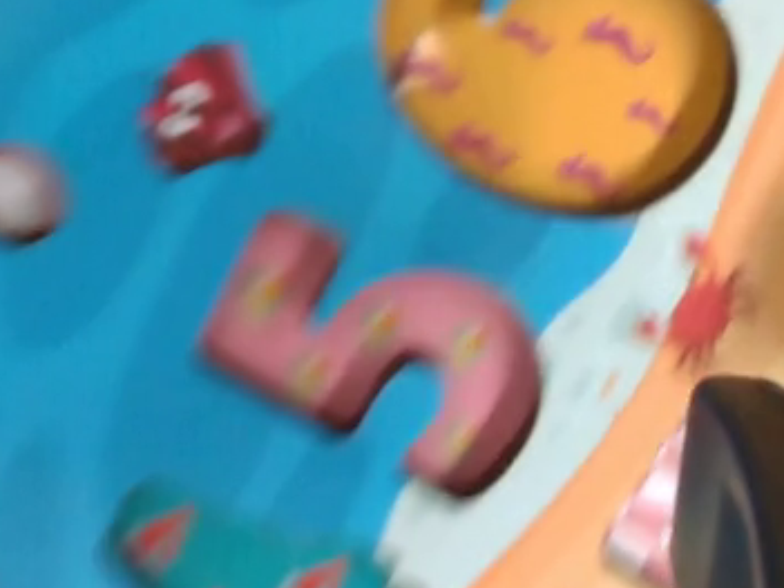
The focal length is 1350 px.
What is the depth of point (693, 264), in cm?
15.0
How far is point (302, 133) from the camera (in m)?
0.15
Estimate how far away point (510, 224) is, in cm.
15.0
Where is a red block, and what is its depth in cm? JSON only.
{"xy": [204, 119], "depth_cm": 14.9}
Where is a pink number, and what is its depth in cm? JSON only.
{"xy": [441, 320], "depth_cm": 15.4}
